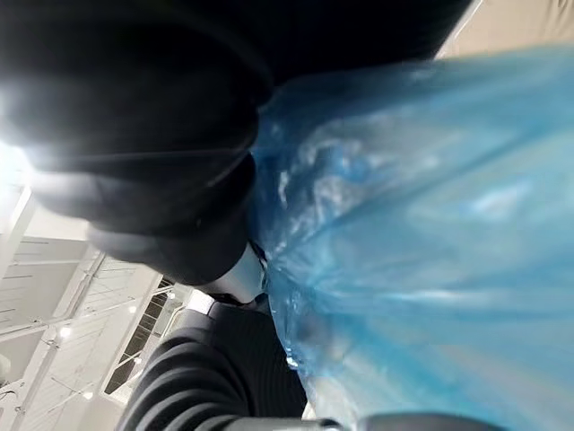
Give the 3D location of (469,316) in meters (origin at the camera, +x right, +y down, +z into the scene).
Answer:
(0.073, 0.035, 0.104)

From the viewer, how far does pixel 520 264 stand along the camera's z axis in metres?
0.097

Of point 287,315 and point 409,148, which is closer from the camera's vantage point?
point 409,148

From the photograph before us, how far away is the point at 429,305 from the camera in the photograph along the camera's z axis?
0.346 ft

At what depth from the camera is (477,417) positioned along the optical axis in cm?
10.7

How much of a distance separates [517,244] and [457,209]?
1.03 inches

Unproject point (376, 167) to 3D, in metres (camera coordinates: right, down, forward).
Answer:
(0.032, -0.019, 0.089)

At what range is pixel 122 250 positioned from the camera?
6.9cm

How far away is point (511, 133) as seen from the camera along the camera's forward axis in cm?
9.0

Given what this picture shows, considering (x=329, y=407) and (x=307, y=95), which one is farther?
(x=329, y=407)

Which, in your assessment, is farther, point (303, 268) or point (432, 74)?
point (303, 268)

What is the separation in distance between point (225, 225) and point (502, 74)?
0.343ft

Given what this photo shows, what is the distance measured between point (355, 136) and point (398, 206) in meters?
0.029

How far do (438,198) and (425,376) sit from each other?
7.5 cm

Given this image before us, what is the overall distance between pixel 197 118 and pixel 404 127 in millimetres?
67

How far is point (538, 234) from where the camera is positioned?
0.308ft

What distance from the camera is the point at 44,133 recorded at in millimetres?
45

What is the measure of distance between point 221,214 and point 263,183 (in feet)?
0.085

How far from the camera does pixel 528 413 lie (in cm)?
10.1

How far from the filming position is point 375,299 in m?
0.108

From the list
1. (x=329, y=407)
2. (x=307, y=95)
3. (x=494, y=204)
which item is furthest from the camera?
(x=329, y=407)

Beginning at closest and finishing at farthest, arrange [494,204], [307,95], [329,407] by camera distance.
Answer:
[307,95]
[494,204]
[329,407]

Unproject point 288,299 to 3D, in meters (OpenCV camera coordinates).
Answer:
(0.004, 0.031, 0.115)
